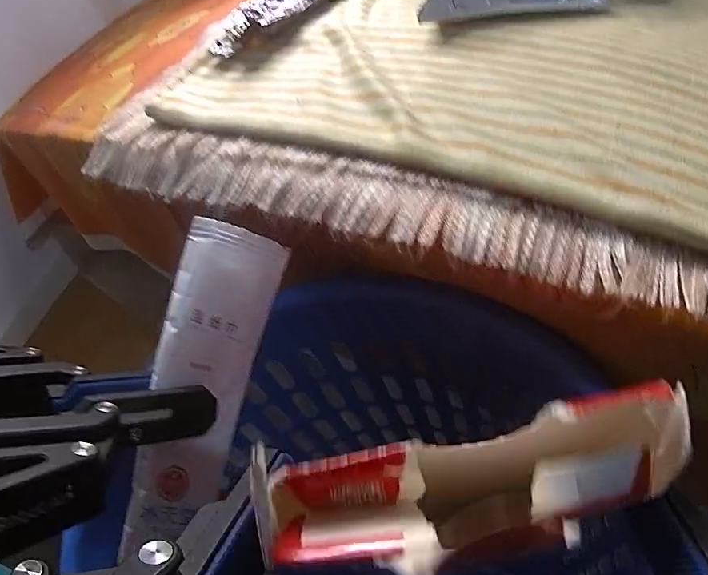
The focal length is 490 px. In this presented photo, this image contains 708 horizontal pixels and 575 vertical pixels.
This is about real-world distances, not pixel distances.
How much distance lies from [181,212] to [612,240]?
0.186 m

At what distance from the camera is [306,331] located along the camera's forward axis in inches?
8.84

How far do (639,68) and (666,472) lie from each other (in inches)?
6.73

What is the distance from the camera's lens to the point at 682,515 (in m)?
0.071

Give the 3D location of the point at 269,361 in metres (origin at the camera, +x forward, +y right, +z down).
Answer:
(0.238, -0.042, 0.035)

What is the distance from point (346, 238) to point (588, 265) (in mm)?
77

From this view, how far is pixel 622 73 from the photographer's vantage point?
6.54 inches

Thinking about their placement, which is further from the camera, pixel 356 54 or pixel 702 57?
pixel 356 54

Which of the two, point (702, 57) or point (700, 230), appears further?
point (702, 57)

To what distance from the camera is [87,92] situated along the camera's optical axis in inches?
15.68

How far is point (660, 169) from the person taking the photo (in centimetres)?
13.1

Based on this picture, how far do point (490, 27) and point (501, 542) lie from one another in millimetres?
223

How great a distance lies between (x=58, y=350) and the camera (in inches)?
25.55

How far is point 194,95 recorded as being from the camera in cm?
25.0

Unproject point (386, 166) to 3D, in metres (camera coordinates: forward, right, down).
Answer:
(0.167, 0.010, -0.042)

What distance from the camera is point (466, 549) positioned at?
75 millimetres
